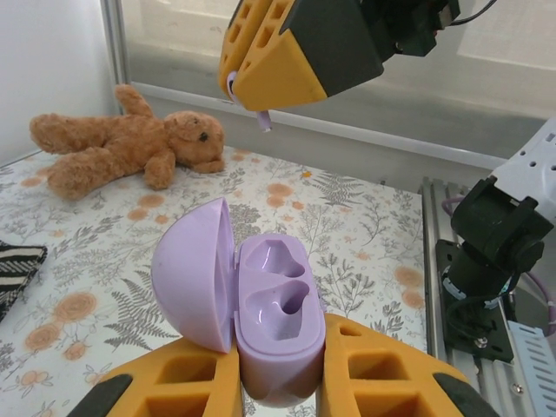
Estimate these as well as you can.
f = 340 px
Q: Need the camera-distance difference: the surface at column 438, row 118 minus the surface at column 402, row 242. (Unit: cm)
A: Approximately 17.6 centimetres.
Q: Tell me if the open charging case seen at column 276, row 323 is beyond 4 centimetres from the camera.
A: Yes.
Q: I want to know how far the surface at column 103, row 267 is from the camera. (Unit: cm)
A: Approximately 42.0 centimetres.
Q: Find which of the surface at column 343, row 218 and the surface at column 193, row 251 lies farther from the camera.
A: The surface at column 343, row 218.
